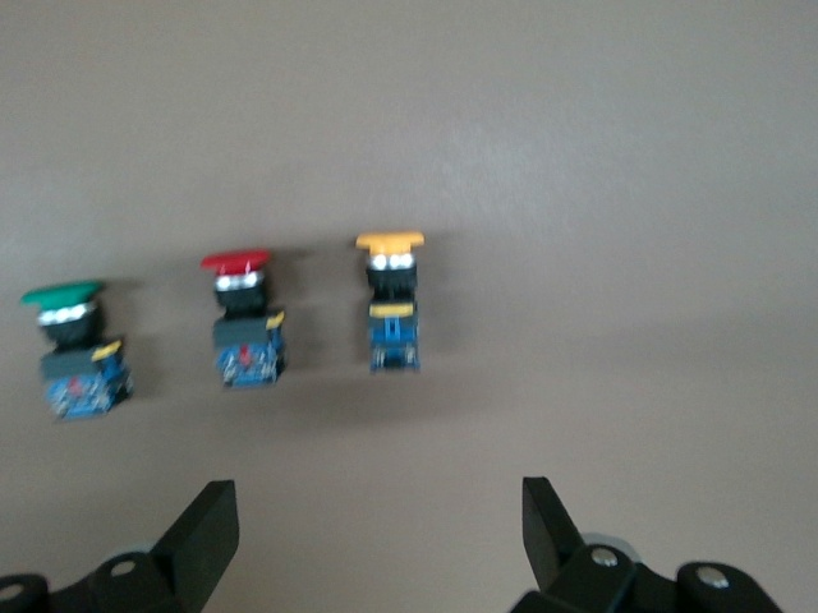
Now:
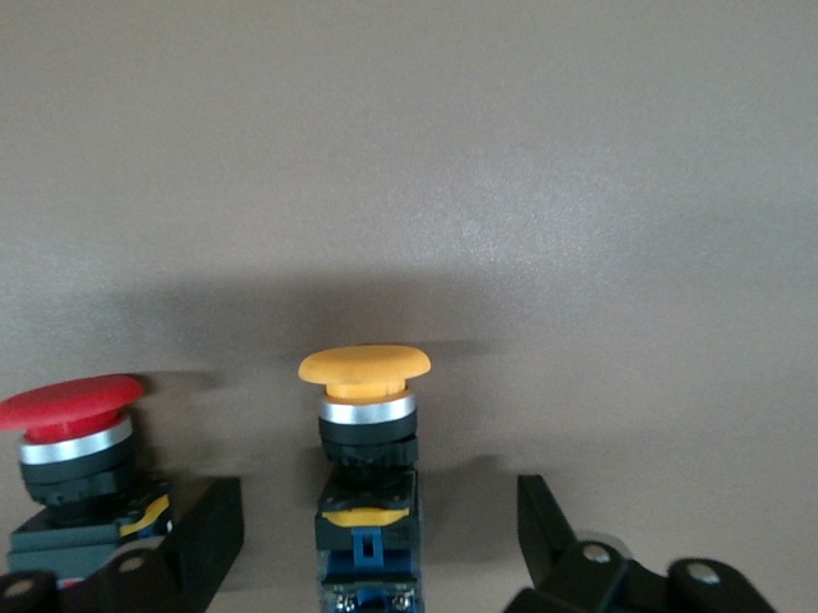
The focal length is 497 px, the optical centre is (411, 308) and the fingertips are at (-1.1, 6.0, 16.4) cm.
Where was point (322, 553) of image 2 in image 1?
[370, 329]
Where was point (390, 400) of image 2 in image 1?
[403, 253]
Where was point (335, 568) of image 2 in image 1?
[376, 338]
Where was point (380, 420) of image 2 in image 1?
[397, 268]
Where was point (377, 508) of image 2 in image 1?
[397, 305]
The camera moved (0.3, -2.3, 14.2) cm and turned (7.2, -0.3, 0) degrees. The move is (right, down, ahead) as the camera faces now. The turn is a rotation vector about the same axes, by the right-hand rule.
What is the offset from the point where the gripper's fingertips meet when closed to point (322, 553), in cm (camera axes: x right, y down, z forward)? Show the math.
Match in image 1: (370, 329)
Lens distortion: small
With the camera's turn undone = (370, 329) rotated by (-7.2, 0.3, 0) degrees = (372, 392)
Parallax in y = 392 − 553 = -161 px
Pixels from centre = 392 − 308 = 84 px
Depth = (focal length × move down − pixels from centre × move ahead) ÷ parallax = (497 × (-2.3) − 84 × 14.2) ÷ (-161) = (-1143.1 − 1192.8) ÷ (-161) = -2335.9 ÷ (-161) = 14.5 cm
Right of the camera = (x − centre x) × depth ÷ focal length = (322 − 411) × 14.5 ÷ 497 = -2.6 cm
Down from the camera = (y − centre y) × depth ÷ focal length = (553 − 308) × 14.5 ÷ 497 = 7.1 cm
From the fingertips = (right, down, depth) − fingertips = (-2.6, 7.1, 14.5) − (-1.1, 6.0, 16.4) = (-1.5, 1.1, -1.9) cm
Would closing now pinch that exact spot? maybe
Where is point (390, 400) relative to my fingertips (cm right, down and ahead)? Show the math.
Match in image 1: (403, 253)
Lens distortion: small
With the camera's turn undone = (403, 253) rotated by (-7.2, 0.3, 0) degrees = (406, 316)
Parallax in y = 316 − 400 = -84 px
Pixels from centre = 316 − 308 = 8 px
Depth = (focal length × move down − pixels from centre × move ahead) ÷ parallax = (497 × (-2.3) − 8 × 14.2) ÷ (-84) = (-1143.1 − 113.6) ÷ (-84) = -1256.7 ÷ (-84) = 15.0 cm
Right of the camera = (x − centre x) × depth ÷ focal length = (390 − 411) × 15.0 ÷ 497 = -0.6 cm
Down from the camera = (y − centre y) × depth ÷ focal length = (400 − 308) × 15.0 ÷ 497 = 2.8 cm
From the fingertips = (right, down, depth) − fingertips = (-0.6, 2.8, 15.0) − (-1.1, 6.0, 16.4) = (0.5, -3.2, -1.4) cm
Would closing now pinch that exact spot? no
